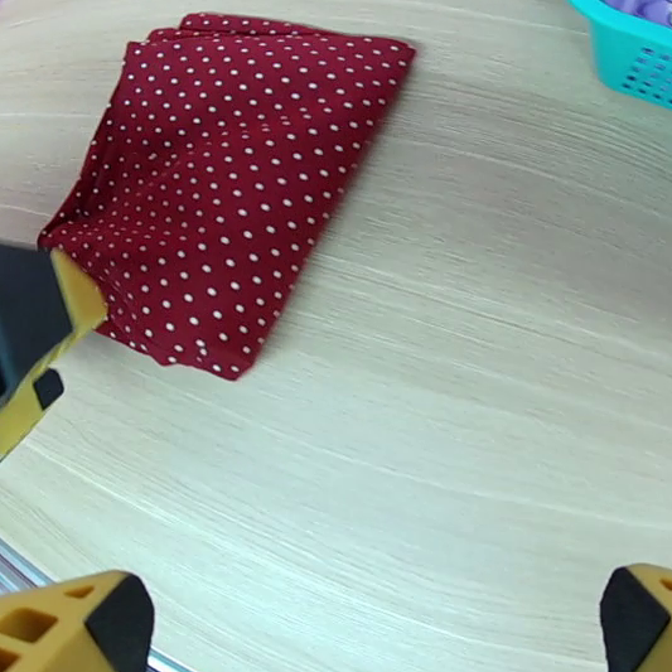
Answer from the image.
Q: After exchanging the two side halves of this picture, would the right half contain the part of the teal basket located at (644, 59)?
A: No.
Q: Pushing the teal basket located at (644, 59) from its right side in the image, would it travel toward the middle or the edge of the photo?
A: The middle.
